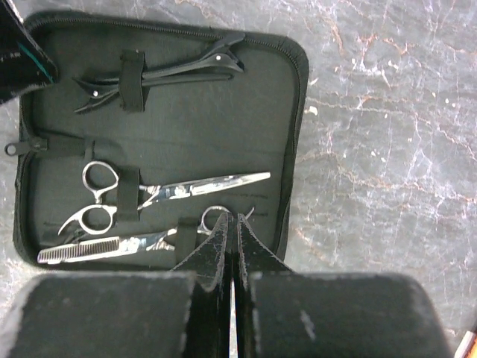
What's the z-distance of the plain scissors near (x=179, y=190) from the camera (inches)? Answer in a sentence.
In camera coordinates, the plain scissors near (x=179, y=190) has a depth of 9.4 inches.
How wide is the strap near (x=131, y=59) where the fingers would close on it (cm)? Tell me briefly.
The strap near (x=131, y=59) has a width of 1.7 centimetres.
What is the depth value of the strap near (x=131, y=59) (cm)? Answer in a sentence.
The z-distance from the camera to the strap near (x=131, y=59) is 22.1 centimetres.
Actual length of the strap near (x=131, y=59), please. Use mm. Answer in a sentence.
The span of the strap near (x=131, y=59) along its longest direction is 47 millimetres.
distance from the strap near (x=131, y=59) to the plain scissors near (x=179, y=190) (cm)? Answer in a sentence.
The direct distance between the strap near (x=131, y=59) and the plain scissors near (x=179, y=190) works out to 10.8 centimetres.
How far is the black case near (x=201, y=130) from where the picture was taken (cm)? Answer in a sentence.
The black case near (x=201, y=130) appears at a camera distance of 23.4 centimetres.
